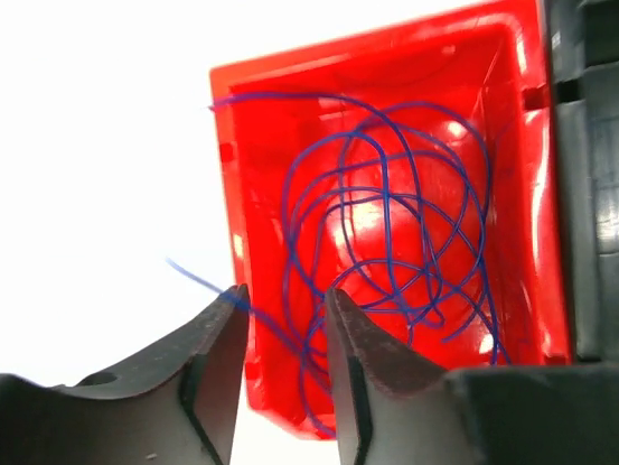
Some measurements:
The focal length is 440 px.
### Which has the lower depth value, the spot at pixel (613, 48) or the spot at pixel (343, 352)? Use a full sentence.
Between the spot at pixel (613, 48) and the spot at pixel (343, 352), the one closer to the camera is the spot at pixel (343, 352).

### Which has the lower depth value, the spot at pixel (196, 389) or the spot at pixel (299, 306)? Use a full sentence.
Between the spot at pixel (196, 389) and the spot at pixel (299, 306), the one closer to the camera is the spot at pixel (196, 389).

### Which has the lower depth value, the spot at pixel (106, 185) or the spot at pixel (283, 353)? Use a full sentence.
Between the spot at pixel (106, 185) and the spot at pixel (283, 353), the one closer to the camera is the spot at pixel (283, 353).

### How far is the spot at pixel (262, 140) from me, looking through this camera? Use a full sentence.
The camera's distance to the spot at pixel (262, 140) comes out to 197 millimeters.

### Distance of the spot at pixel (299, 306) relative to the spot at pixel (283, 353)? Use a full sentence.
Going straight from the spot at pixel (283, 353) to the spot at pixel (299, 306) covers 29 millimeters.

